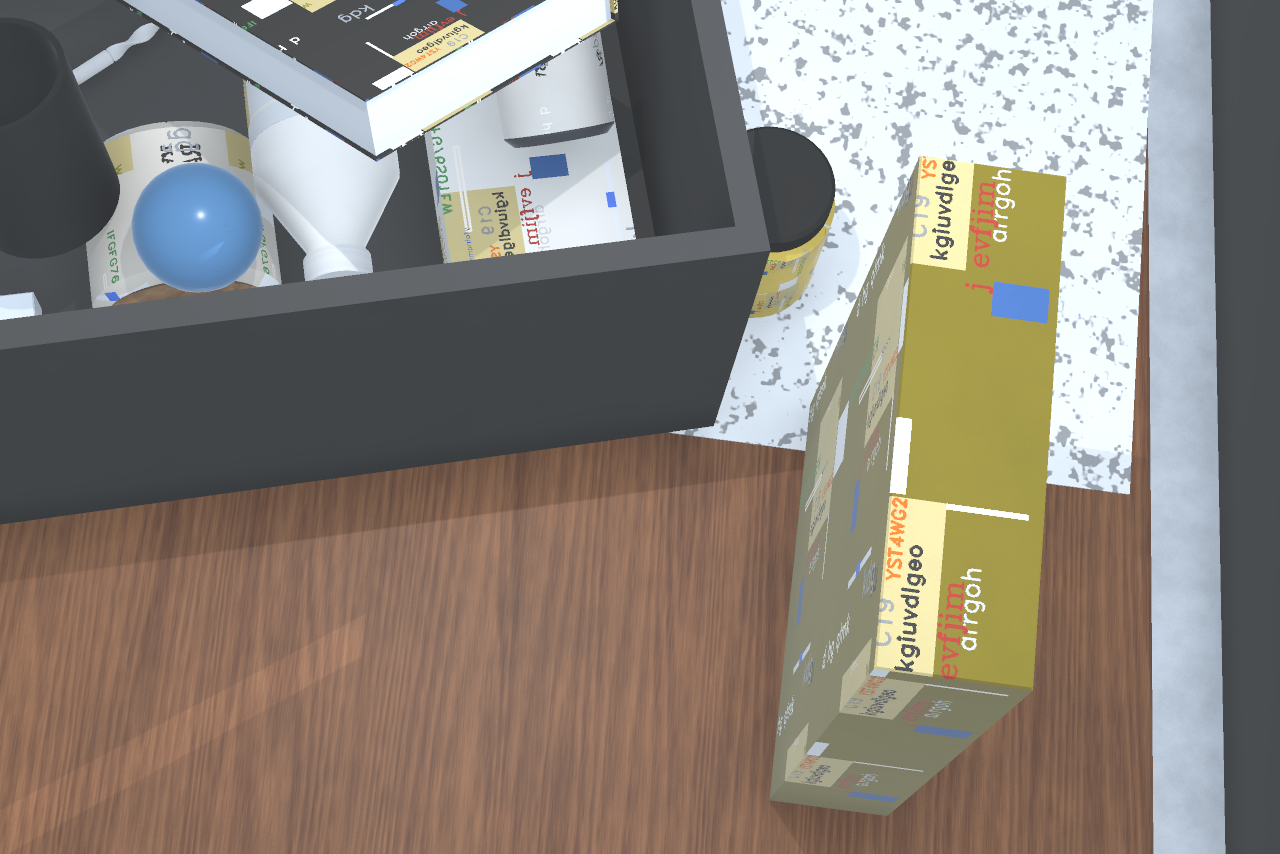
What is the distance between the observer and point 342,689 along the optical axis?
104.1cm

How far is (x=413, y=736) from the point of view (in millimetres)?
1037

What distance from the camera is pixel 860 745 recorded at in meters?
0.894

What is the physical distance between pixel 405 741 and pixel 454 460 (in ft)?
0.452

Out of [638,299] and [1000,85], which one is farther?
[1000,85]

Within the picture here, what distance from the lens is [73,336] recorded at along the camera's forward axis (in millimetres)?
855

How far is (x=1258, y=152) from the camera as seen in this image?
1.730m

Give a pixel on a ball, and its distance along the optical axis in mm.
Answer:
(197, 227), 955 mm

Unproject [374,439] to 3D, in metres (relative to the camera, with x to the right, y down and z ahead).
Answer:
(-0.122, 0.006, 1.027)

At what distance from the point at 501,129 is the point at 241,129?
0.463ft

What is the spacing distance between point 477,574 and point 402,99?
280mm

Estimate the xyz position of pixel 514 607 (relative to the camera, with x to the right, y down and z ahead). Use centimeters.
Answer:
(-6.0, 8.6, 106.0)

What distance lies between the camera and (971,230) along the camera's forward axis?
823 millimetres

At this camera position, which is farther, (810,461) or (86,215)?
(810,461)

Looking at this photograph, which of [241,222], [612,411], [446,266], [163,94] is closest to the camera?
[446,266]

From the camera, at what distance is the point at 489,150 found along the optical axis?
1.075 meters

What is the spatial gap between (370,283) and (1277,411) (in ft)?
3.133

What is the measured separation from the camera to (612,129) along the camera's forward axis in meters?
1.086
